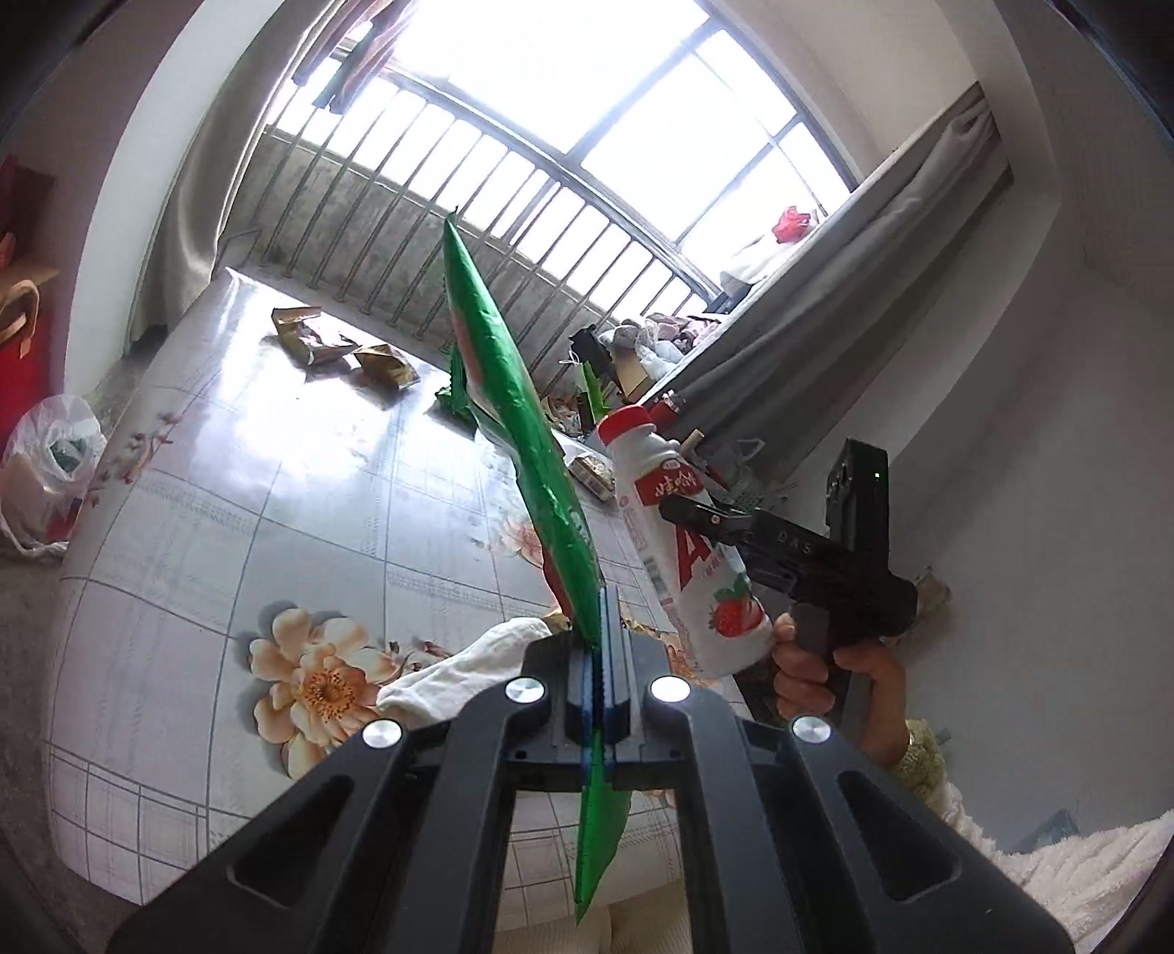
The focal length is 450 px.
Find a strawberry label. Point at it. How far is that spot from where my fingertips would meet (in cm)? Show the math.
Where the fingertips would meet: pixel (586, 612), depth ≈ 13.1 cm
Strawberry label: pixel (670, 478), depth ≈ 28.7 cm
Ahead = object depth − fingertip depth = 28.7 − 13.1 = 15.6 cm
Right of the fingertips ≈ 5.4 cm
Down from the fingertips ≈ -4.5 cm
Total distance = √(ahead² + right² + down²) = √(15.6² + 5.4² + (-4.5)²) = 17.1 cm
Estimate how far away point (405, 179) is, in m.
1.48
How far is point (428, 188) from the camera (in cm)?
153.6
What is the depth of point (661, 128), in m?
1.68
